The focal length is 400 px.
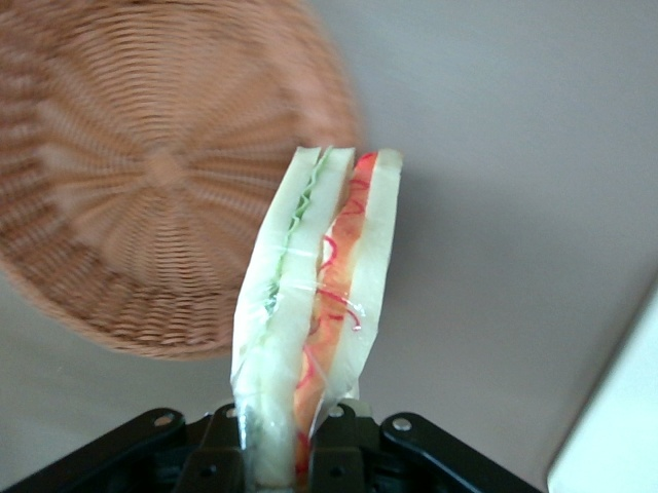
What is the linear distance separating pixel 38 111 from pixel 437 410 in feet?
1.353

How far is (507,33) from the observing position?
0.847 feet

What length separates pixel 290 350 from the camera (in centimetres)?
11.5

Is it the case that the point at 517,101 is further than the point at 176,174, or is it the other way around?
the point at 176,174

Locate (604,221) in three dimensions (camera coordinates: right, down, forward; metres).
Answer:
(0.199, -0.022, 0.290)

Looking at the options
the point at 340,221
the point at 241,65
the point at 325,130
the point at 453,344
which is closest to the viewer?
the point at 340,221

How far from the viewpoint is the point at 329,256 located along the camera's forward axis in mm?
132

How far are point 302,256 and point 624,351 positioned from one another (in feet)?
1.046

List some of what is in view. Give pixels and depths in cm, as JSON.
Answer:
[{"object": "basket", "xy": [135, 184], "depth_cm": 31.8}, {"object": "sandwich", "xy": [318, 298], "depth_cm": 12.4}]

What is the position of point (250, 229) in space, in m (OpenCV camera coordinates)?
(-0.064, -0.018, 0.315)

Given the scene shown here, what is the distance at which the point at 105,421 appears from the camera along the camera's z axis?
0.418 metres

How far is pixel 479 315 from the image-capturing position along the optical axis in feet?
1.071

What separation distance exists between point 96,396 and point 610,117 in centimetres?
51.4

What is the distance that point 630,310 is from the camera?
1.014ft

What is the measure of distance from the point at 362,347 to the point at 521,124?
22.9 centimetres

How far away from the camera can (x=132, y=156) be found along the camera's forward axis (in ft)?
1.023

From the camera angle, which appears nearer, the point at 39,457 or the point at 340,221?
the point at 340,221

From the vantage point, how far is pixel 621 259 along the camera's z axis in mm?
297
